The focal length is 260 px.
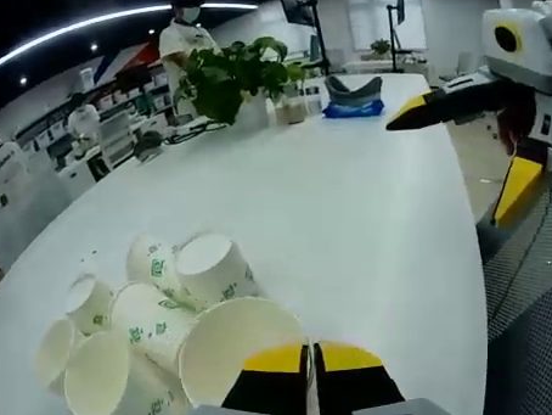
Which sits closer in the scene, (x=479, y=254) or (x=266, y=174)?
(x=479, y=254)

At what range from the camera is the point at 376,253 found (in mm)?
256

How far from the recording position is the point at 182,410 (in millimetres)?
154

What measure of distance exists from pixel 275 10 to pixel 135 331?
6.142m

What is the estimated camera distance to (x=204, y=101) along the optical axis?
69.8cm

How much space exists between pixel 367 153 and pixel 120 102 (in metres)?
5.439

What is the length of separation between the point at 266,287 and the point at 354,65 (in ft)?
12.382

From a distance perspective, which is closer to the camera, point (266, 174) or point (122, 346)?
point (122, 346)

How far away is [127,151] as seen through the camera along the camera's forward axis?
255.5 cm

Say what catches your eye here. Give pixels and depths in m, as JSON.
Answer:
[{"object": "potted plant", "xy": [224, 76], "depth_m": 0.615}, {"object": "white table", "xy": [350, 211], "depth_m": 0.330}]

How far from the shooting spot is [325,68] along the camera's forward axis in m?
1.992

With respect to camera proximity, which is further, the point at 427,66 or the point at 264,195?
the point at 427,66

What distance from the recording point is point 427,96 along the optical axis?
202 millimetres

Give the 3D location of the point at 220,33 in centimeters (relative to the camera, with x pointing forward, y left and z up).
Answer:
(516.1, 148.8, 423.9)

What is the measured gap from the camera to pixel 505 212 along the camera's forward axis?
105mm

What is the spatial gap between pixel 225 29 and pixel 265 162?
6.301 m

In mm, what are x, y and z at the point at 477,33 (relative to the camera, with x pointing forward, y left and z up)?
(2935, -3689, 3521)

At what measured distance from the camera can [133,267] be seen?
248 mm
